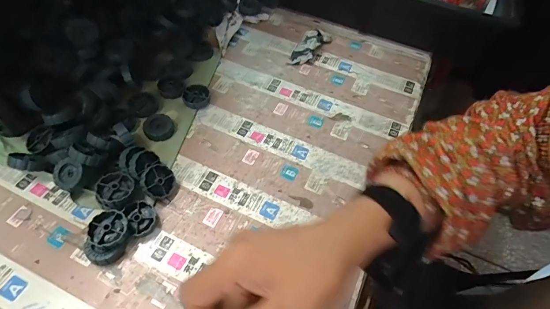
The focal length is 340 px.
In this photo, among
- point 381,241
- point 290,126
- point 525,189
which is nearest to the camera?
point 381,241

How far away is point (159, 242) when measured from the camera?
37.7 centimetres

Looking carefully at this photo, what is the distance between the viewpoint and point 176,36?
535 mm

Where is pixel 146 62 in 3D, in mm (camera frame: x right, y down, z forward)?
(-190, -136, 505)

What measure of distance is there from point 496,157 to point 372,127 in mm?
207

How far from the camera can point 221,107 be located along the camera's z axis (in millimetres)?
494

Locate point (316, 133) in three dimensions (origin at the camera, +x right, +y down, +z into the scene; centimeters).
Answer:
(5.8, -2.8, 47.3)

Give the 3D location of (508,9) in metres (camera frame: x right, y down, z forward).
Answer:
(0.425, -0.265, 0.624)

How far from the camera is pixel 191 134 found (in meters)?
0.459

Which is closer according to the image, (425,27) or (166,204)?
(166,204)

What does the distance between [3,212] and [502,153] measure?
19.88 inches

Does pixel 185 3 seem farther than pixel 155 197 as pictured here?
Yes

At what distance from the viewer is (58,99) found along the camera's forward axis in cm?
43.1

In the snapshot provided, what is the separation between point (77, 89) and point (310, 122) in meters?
0.309

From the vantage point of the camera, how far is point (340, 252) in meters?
0.235

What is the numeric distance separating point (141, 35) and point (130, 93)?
0.107m

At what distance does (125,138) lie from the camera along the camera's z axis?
0.416m

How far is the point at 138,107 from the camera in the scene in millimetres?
467

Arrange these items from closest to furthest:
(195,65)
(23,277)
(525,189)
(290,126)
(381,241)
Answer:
1. (381,241)
2. (525,189)
3. (23,277)
4. (290,126)
5. (195,65)

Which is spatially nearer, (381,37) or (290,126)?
(290,126)

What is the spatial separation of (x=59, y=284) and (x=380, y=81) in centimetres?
48.5

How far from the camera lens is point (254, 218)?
398 mm

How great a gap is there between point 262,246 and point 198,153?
242mm
